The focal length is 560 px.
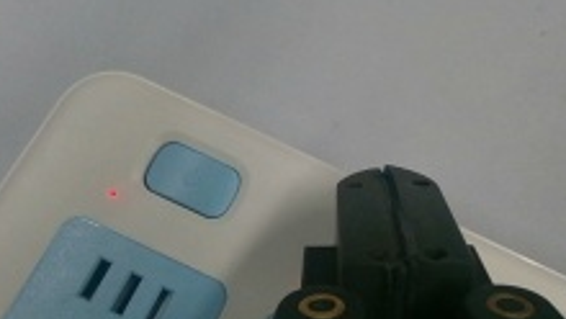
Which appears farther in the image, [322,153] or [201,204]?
[322,153]

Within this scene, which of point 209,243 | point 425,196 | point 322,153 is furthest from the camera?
point 322,153

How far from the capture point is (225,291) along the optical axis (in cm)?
10.8

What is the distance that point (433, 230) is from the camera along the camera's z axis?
0.08m

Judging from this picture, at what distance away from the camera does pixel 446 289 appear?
0.242ft

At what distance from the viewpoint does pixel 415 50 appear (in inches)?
6.35

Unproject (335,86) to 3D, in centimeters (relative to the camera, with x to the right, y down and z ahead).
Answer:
(1.5, -2.0, 15.6)

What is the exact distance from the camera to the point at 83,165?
11.5 centimetres

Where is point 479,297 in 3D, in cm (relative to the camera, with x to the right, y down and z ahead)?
(2.5, 1.7, 6.8)

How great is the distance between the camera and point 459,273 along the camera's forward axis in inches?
2.92

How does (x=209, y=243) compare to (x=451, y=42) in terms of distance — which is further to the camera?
(x=451, y=42)

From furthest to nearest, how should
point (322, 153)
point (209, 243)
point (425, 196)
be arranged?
point (322, 153) → point (209, 243) → point (425, 196)

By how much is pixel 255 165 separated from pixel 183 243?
21mm

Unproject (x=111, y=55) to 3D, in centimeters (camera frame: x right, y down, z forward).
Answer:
(-4.5, -2.8, 15.5)

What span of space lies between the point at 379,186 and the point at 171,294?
44 millimetres

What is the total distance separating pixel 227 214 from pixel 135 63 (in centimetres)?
6.3

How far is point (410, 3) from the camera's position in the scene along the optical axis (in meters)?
0.17

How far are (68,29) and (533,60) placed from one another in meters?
0.13

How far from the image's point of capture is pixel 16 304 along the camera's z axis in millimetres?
105

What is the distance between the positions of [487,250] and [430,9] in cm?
8.5

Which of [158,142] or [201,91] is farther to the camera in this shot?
[201,91]

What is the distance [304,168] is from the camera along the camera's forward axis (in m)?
0.12
